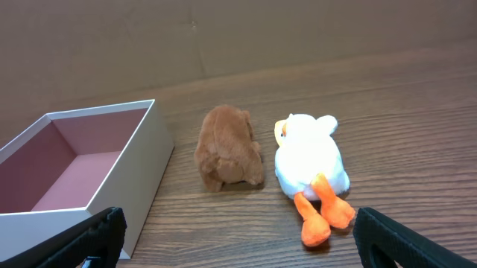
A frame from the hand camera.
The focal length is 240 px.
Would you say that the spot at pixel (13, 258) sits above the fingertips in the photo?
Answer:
No.
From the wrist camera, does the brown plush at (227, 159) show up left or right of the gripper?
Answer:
Left.
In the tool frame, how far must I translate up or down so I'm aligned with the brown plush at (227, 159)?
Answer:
Down 73 millimetres.
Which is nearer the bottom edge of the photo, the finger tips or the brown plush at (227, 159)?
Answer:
The finger tips.
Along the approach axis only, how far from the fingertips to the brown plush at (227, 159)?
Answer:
Approx. 169 millimetres.
